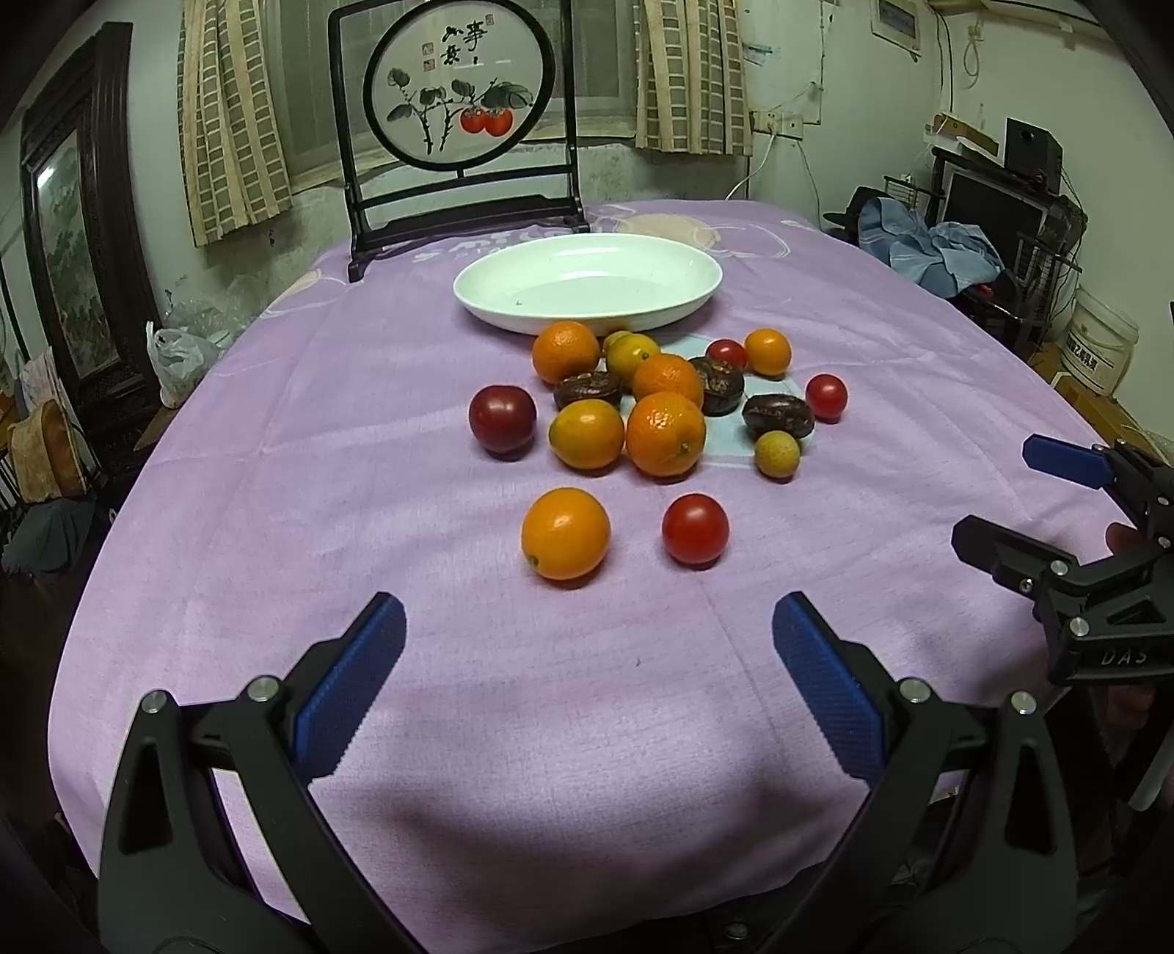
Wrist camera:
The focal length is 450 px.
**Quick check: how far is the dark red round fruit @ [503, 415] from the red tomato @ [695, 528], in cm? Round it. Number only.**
12

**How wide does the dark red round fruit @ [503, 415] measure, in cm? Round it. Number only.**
4

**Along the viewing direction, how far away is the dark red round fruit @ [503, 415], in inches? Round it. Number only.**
9

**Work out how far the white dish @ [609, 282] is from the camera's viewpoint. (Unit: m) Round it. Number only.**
0.44

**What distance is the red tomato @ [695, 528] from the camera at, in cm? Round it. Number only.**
18

